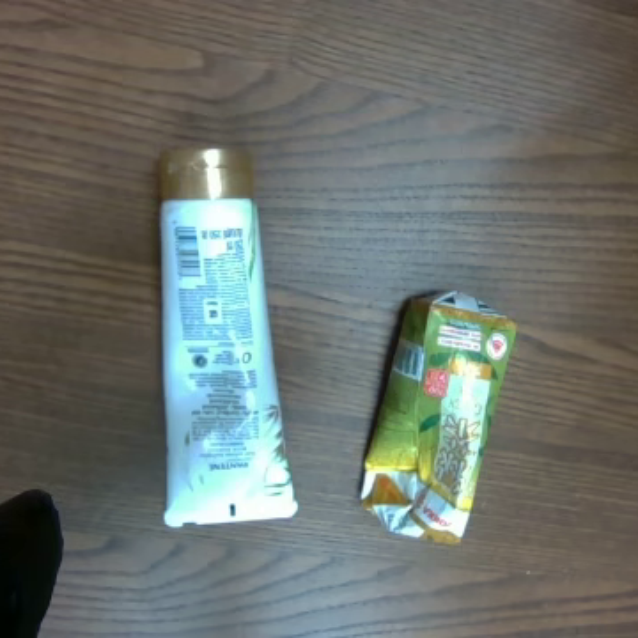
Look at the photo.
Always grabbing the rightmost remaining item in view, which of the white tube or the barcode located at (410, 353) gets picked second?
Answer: the white tube
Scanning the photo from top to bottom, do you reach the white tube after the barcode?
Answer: yes
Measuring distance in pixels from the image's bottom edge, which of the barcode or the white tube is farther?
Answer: the barcode
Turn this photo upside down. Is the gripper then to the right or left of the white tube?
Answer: left
